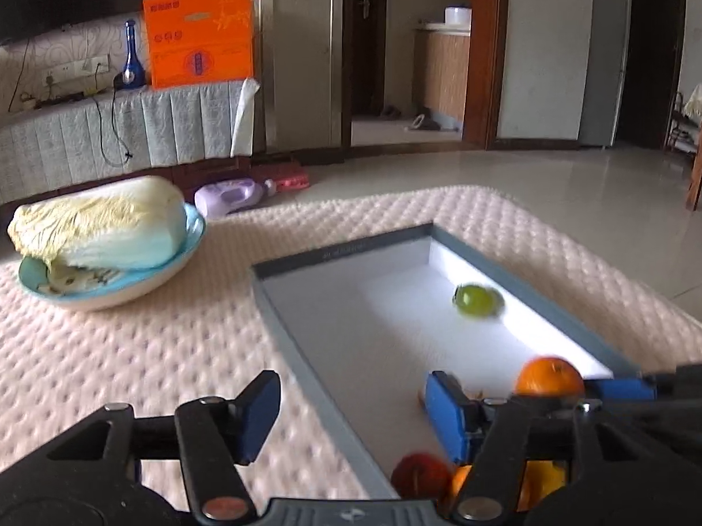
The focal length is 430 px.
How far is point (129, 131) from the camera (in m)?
1.408
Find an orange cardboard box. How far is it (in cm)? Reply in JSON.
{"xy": [199, 31], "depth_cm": 131.2}
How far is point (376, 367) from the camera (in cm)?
28.3
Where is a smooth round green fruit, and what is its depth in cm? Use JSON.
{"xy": [481, 302], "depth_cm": 32.2}
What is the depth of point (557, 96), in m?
2.506
